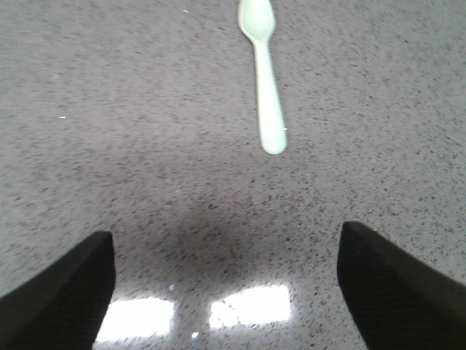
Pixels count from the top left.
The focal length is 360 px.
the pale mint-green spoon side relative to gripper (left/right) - right
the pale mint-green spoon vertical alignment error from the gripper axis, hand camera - up: 3 inches
